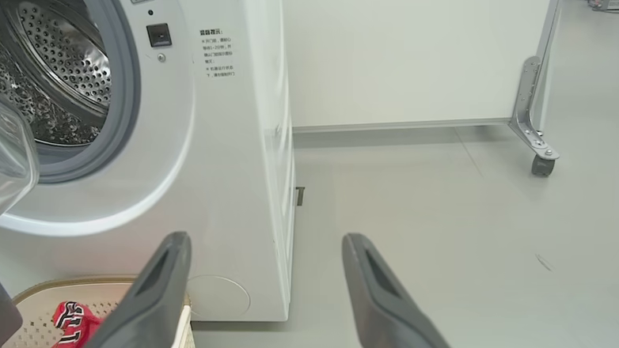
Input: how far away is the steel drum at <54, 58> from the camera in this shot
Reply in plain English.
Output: Maybe 67.9 cm.
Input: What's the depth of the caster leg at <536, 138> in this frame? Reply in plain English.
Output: It's 97.9 cm away.
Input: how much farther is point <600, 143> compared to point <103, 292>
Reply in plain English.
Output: Around 55.9 cm deeper.
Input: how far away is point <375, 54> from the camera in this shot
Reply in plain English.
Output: Approximately 96.2 cm.
